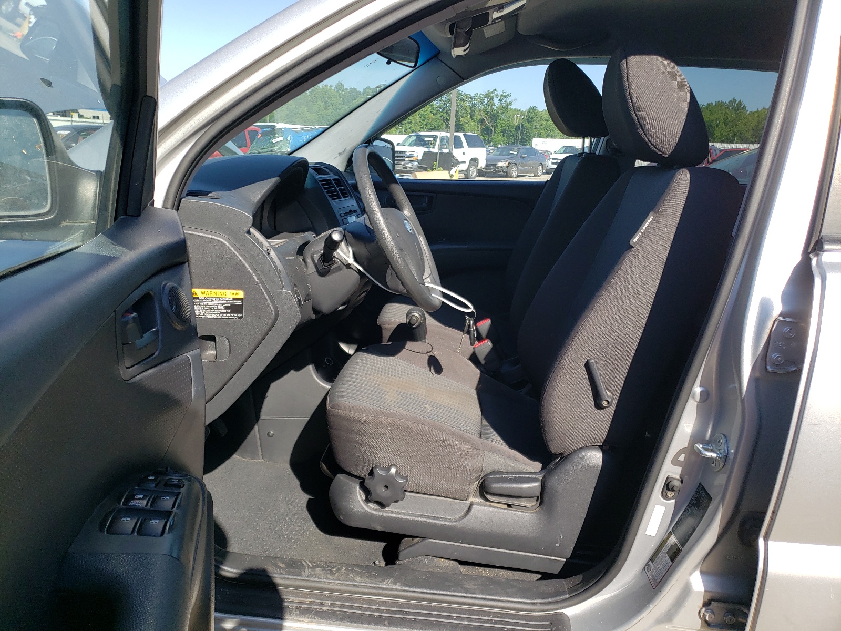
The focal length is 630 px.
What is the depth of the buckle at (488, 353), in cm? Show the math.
Edge pixels: (479, 340), (494, 371)
Actual span ≈ 9.2 cm
Apparent span = √((494 - 479)² + (371 - 340)²) = 34 px
Distance from the camera = focal length · actual span / apparent span = 630 · 9.2 / 34 = 170.5 cm
